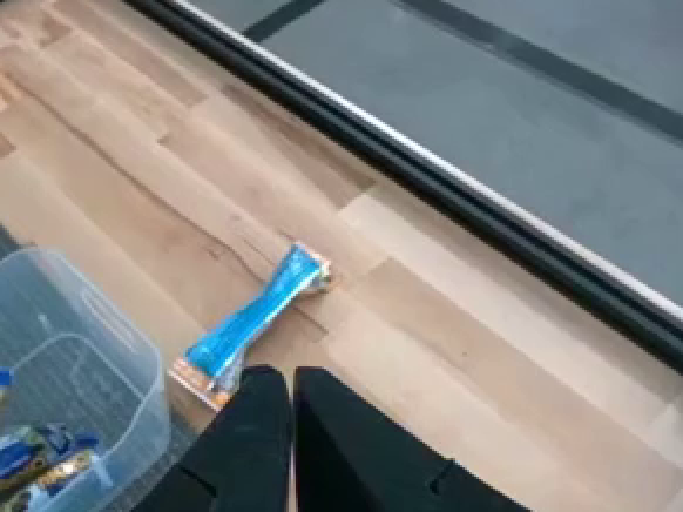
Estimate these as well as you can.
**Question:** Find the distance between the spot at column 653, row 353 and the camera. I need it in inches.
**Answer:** It's roughly 20 in from the lens.

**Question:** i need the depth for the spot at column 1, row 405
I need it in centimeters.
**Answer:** I'd estimate 47 cm.

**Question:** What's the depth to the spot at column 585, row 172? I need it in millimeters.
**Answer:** Its depth is about 1758 mm.

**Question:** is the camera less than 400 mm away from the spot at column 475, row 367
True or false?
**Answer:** False

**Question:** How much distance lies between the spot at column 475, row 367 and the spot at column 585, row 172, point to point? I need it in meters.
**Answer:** It comes to 1.36 m.

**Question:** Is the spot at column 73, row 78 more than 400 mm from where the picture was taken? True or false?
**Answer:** True

